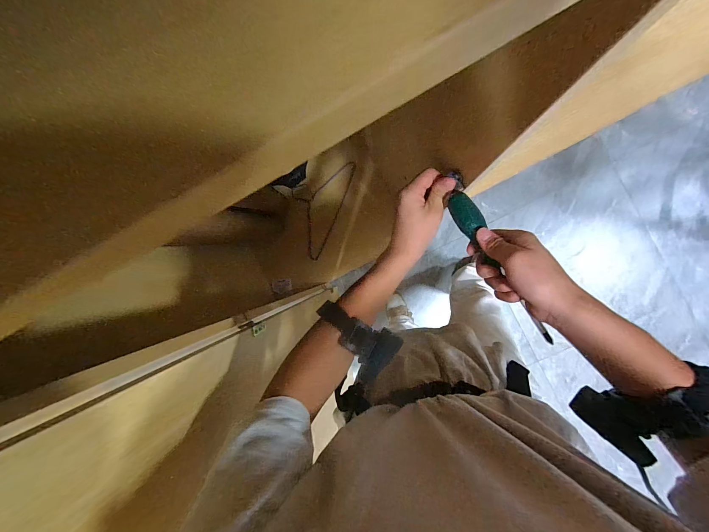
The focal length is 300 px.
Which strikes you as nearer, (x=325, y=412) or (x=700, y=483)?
(x=700, y=483)

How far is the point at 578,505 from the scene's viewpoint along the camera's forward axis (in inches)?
7.78

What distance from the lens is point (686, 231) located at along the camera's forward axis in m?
1.110

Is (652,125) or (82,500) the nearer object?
(82,500)

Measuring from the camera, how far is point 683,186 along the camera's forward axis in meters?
1.126

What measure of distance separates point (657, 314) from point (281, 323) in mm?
1340

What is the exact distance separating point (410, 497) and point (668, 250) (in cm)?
144.7

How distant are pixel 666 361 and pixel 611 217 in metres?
1.178

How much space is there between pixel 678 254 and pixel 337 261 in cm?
126.2

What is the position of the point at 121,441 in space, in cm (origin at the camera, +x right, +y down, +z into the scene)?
(-19.1, 14.4, 24.9)

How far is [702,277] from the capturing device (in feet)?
3.610

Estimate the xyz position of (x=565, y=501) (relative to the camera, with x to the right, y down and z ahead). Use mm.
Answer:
(140, 156, 201)

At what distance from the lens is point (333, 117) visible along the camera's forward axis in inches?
44.15

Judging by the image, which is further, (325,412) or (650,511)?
(325,412)

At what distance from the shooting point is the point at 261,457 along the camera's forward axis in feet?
0.848

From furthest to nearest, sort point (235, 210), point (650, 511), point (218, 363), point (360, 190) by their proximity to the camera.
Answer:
point (360, 190) > point (235, 210) > point (218, 363) > point (650, 511)

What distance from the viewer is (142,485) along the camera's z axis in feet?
0.843

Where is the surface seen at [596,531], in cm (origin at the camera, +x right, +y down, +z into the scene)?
(14.2, 15.6, 17.8)

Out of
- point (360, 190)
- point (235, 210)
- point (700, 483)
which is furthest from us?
point (360, 190)

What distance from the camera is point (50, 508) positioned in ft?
0.642

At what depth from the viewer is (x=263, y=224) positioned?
119.3cm

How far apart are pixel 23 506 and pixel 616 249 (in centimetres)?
154.9

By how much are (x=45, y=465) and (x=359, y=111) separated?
1186 millimetres
